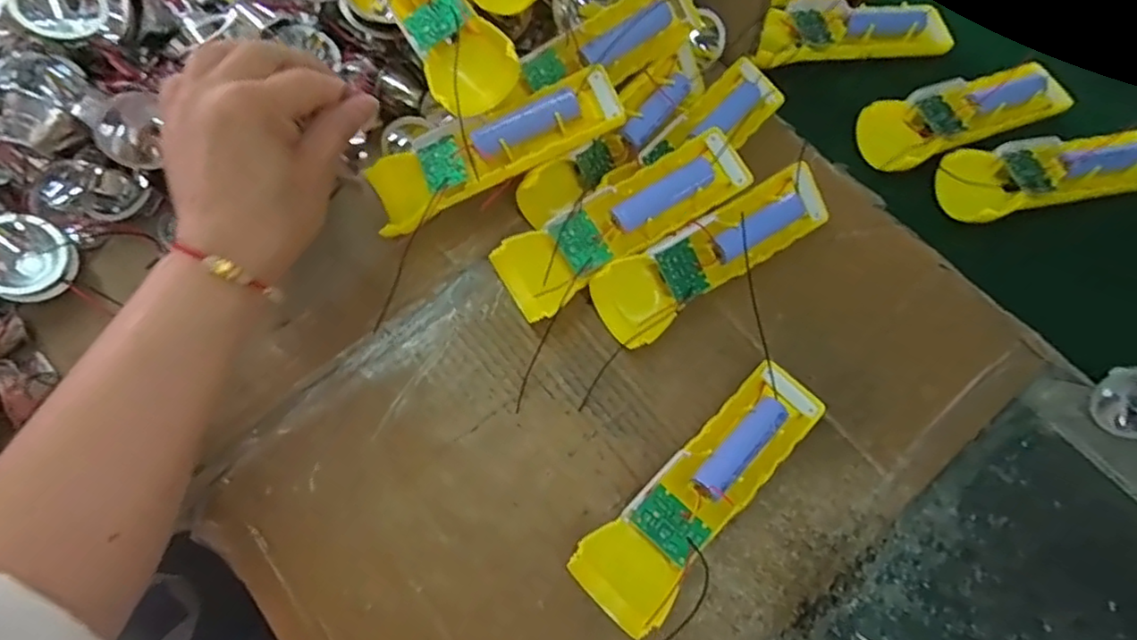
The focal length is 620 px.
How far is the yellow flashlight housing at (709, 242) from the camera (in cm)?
37.4
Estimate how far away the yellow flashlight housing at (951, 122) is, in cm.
42.2
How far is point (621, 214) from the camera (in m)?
0.35
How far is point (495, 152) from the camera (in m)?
0.35
